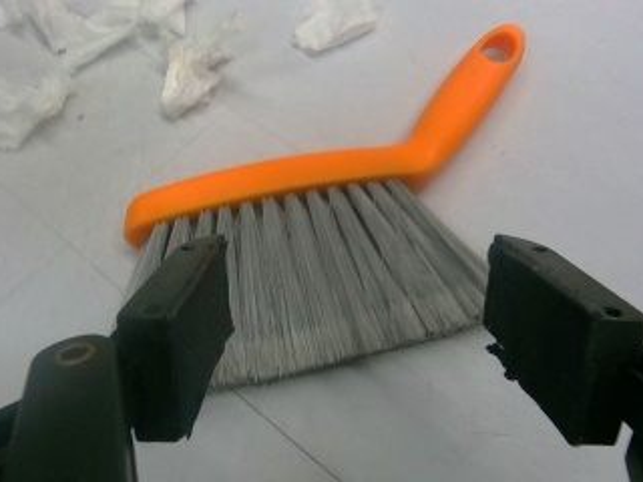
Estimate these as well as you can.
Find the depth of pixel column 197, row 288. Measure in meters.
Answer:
Pixel column 197, row 288 sits about 0.079 meters away.
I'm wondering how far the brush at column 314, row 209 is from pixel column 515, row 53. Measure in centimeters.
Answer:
They're about 13.1 centimeters apart.
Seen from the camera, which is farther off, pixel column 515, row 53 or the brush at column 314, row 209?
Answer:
Pixel column 515, row 53 lies farther out.
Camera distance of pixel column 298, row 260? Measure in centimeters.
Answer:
Depth: 15.2 centimeters.
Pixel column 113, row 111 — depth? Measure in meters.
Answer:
0.199 meters.
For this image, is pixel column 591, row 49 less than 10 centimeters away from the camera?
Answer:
no
